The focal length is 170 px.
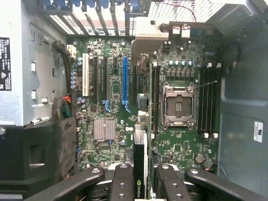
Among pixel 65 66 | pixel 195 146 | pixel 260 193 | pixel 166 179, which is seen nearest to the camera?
pixel 166 179

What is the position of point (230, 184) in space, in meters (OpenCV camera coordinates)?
(0.051, 0.043, 0.086)

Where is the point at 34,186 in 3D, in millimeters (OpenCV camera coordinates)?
(-133, 112, 219)

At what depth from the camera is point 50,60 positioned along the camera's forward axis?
278 millimetres

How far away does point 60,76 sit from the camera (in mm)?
316

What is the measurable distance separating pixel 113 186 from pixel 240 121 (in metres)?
0.293

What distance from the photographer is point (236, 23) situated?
258 millimetres

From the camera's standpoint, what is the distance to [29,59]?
0.716 feet

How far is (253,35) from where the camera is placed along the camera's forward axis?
0.261 metres

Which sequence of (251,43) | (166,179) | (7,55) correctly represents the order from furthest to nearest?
(251,43) > (7,55) > (166,179)

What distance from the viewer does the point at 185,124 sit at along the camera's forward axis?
35.5 centimetres

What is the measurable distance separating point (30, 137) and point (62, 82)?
0.142 metres

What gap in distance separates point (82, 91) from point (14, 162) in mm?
177

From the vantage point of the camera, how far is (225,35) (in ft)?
0.998

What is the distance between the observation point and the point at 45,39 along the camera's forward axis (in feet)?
0.849

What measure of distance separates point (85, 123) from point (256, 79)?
32.1 cm

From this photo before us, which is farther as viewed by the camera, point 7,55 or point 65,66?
point 65,66

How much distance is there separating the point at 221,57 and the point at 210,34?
5.8 cm

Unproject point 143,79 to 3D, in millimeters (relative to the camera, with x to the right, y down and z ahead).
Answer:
(21, -48, 349)

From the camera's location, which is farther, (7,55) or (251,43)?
(251,43)

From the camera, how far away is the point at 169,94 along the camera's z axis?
1.144 ft

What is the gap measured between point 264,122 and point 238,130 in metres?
0.060
